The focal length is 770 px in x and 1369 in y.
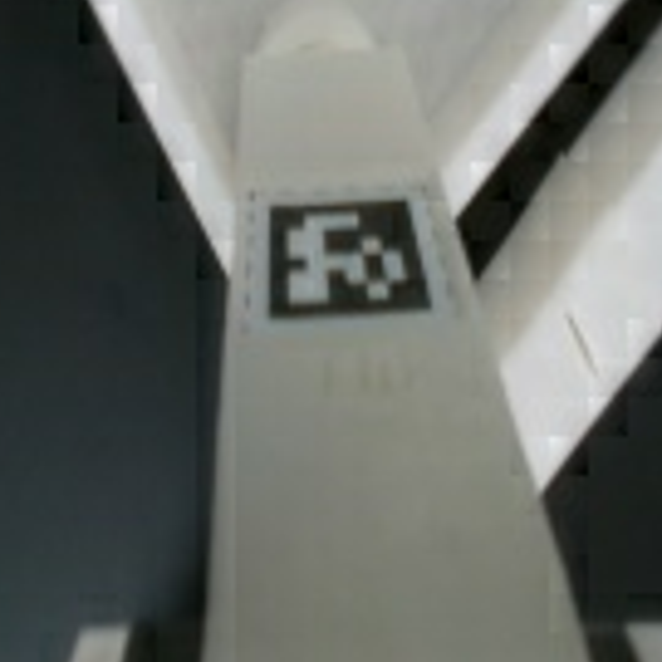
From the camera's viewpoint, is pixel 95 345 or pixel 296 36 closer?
pixel 296 36

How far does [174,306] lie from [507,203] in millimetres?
87

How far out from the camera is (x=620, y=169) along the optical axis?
17.7 cm

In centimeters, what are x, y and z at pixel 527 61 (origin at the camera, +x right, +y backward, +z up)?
(4.3, -17.0, 3.4)

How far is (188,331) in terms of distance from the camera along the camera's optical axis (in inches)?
7.87

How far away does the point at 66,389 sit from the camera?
7.88 inches

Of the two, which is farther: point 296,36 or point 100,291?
point 100,291

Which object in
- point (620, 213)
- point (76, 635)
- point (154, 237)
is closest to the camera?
point (620, 213)

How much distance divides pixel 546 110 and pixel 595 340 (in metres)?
0.037

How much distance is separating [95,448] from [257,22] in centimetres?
7.7

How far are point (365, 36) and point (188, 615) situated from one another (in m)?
0.102

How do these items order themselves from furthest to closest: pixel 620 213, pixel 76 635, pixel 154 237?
pixel 76 635 > pixel 154 237 > pixel 620 213

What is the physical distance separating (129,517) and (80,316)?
3.4cm

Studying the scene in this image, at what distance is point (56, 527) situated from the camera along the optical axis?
0.208 m

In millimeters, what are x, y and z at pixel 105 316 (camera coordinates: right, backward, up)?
(-58, -197, 2)

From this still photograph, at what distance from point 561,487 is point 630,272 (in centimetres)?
5.1

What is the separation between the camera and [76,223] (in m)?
0.192

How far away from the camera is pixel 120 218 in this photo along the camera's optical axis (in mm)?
192

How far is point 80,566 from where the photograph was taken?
0.210m

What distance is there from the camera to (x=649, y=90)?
18.3cm

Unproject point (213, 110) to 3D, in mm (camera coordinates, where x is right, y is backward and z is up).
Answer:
(-28, -184, 30)

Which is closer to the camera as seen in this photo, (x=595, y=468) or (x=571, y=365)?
(x=571, y=365)

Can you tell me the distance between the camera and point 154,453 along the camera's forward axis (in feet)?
0.675
